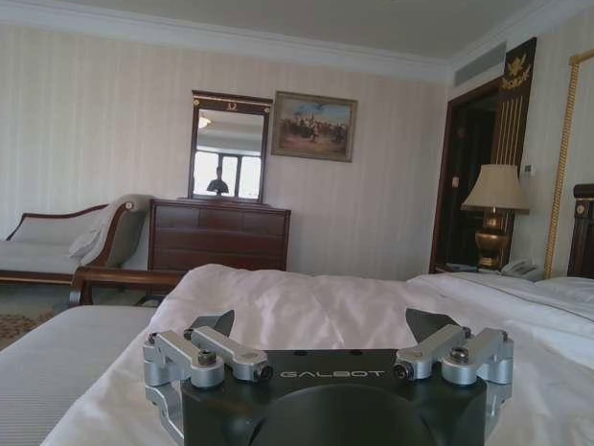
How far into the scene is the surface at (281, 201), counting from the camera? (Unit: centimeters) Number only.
372.4
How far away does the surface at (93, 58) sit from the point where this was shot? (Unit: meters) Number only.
3.406
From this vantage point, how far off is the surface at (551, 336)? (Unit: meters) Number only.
1.053
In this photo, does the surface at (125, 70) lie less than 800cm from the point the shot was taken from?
Yes
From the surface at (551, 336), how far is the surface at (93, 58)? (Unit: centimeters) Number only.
390.2
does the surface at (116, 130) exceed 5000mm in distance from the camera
No
